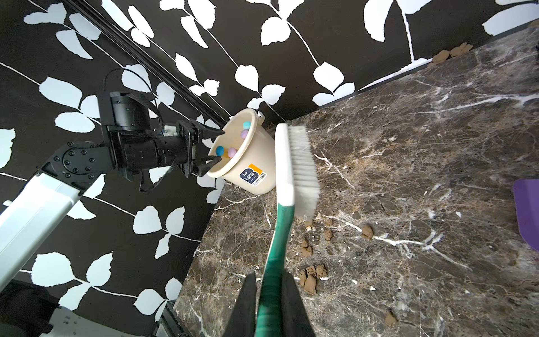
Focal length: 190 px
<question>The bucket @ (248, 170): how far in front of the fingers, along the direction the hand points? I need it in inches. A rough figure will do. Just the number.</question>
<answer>15</answer>
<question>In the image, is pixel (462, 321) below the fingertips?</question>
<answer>yes</answer>
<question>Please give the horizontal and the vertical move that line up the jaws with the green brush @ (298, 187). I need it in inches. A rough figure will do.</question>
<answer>right by 1; up by 1</answer>
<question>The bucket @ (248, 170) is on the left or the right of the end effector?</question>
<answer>left</answer>
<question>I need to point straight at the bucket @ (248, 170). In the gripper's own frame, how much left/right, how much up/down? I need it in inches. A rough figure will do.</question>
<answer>left by 2; down by 5</answer>
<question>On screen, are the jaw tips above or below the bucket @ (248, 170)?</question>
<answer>below</answer>
